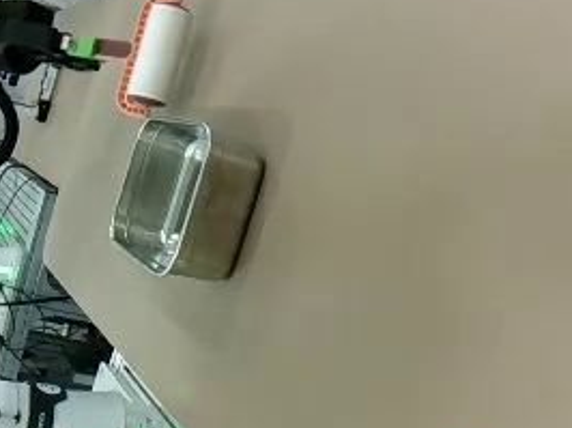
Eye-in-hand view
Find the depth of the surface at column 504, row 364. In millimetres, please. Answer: I'd estimate 362 millimetres.
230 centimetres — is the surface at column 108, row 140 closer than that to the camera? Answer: Yes
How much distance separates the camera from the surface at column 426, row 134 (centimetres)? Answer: It's roughly 45.8 centimetres from the lens.
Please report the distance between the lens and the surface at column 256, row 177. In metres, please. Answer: About 0.611 metres from the camera.
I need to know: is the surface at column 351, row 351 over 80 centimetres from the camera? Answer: No
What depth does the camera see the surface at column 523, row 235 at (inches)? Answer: Depth: 14.7 inches.
